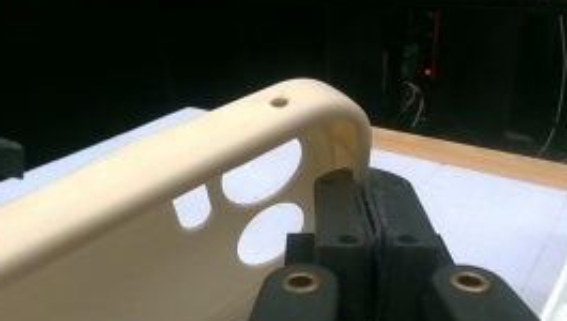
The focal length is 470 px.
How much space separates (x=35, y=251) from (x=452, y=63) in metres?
2.06

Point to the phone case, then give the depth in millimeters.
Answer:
(82, 294), 102 millimeters

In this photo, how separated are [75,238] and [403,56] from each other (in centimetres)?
206.4

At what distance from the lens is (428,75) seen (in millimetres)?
2139

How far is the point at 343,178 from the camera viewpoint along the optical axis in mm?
116

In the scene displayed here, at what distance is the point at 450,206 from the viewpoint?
0.40 meters

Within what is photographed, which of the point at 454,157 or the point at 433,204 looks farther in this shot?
the point at 454,157

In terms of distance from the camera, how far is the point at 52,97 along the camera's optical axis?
1.28 meters

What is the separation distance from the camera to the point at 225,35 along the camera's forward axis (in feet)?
5.48

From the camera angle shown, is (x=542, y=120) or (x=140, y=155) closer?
(x=140, y=155)

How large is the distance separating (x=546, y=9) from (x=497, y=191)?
2.586ft

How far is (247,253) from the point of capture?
36.2 centimetres

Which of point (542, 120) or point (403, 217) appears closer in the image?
point (403, 217)

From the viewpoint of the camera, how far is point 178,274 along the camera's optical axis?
13.1 centimetres

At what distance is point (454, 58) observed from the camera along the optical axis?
1.92 metres

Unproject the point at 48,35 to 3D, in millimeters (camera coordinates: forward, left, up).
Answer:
(1244, 589, 312)

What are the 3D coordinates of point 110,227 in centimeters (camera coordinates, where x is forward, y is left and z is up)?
(8.2, 3.0, -1.2)

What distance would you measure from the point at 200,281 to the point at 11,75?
4.112ft
